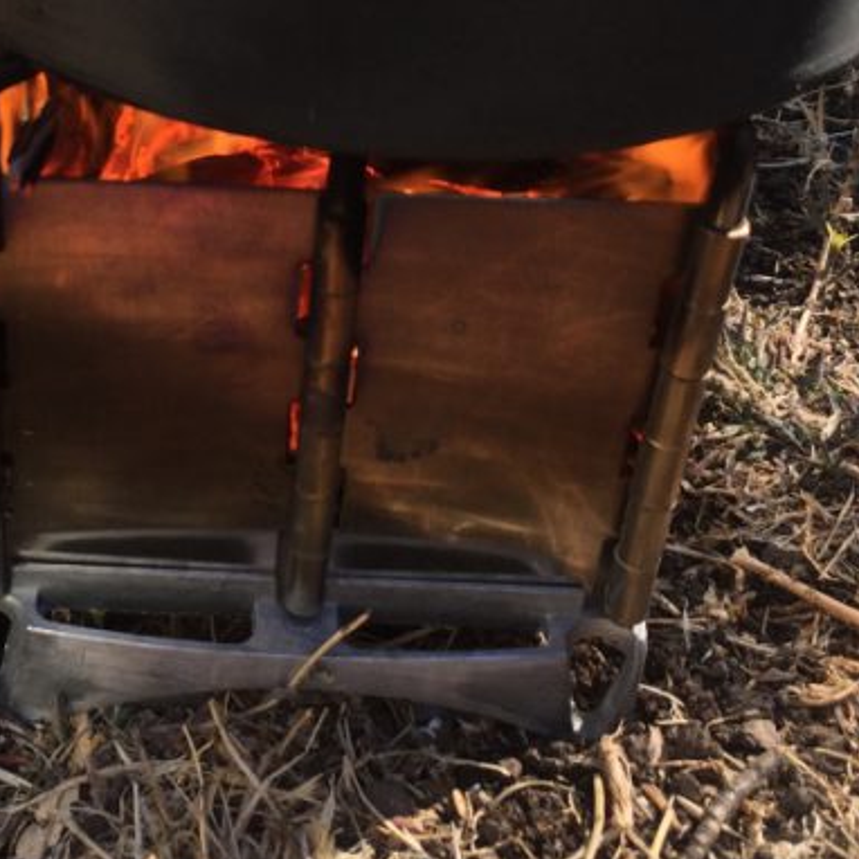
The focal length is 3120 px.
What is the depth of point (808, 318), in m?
0.654
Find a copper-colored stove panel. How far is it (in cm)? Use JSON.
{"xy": [502, 378], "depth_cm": 52.0}
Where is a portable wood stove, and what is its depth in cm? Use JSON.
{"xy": [75, 392], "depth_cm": 52.8}
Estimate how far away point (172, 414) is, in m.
0.531
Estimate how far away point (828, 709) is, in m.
0.569
